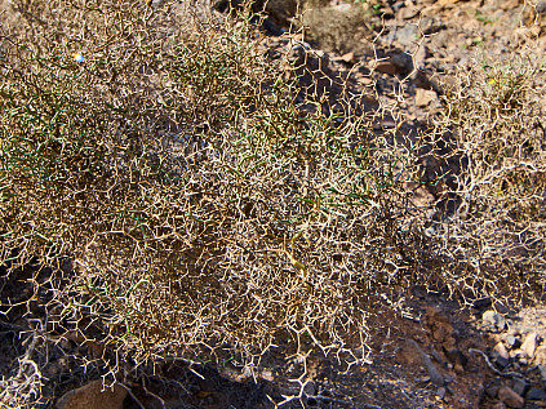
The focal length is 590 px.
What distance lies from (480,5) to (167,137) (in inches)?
315

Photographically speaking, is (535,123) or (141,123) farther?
(535,123)

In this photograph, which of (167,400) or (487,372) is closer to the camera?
(167,400)

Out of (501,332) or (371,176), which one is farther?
(501,332)

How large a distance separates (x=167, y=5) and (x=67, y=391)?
191cm

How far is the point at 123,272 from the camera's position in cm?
232

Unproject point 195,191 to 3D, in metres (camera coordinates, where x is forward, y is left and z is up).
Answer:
(2.20, 0.28, 0.05)

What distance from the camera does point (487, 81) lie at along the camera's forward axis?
338 centimetres

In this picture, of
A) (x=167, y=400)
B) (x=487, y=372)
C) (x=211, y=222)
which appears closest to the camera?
(x=211, y=222)

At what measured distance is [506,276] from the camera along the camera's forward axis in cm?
317

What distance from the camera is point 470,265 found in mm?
2596

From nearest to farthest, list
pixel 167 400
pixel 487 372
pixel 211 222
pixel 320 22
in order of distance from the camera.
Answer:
pixel 211 222
pixel 167 400
pixel 487 372
pixel 320 22

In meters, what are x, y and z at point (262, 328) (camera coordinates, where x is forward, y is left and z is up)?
(2.26, 0.04, -0.48)

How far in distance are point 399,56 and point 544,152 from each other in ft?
7.77

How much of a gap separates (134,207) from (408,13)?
7.49 m

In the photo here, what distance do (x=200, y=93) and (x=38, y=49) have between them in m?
0.74

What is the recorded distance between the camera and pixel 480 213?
2882 mm

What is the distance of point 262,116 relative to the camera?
2345 millimetres

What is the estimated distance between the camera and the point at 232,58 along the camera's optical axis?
8.73ft

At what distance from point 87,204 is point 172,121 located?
1.87ft

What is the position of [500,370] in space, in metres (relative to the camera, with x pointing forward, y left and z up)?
(3.53, -1.42, -1.04)

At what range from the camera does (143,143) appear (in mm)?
2499

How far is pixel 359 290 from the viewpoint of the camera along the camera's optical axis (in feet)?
7.57
